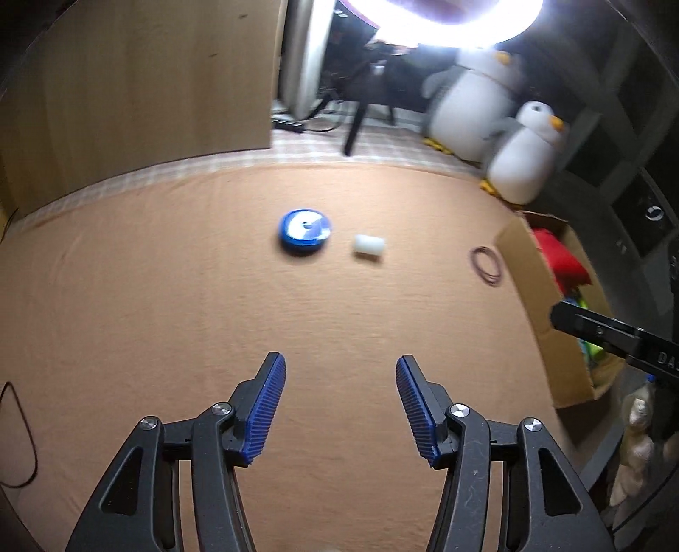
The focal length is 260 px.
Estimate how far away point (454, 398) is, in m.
0.211
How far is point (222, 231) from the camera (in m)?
0.252
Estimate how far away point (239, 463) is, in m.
0.060
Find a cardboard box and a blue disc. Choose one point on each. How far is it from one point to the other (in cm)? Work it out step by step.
Cardboard box: at (514, 234), depth ≈ 27.8 cm
Blue disc: at (305, 229), depth ≈ 25.4 cm
Offset in the image plane ≈ 25.9 cm
Depth offset = 27.8 - 25.4 = 2.4 cm
Distance = √(offset in the image plane² + depth offset²) = √(25.9² + 2.4²) = 26.0 cm
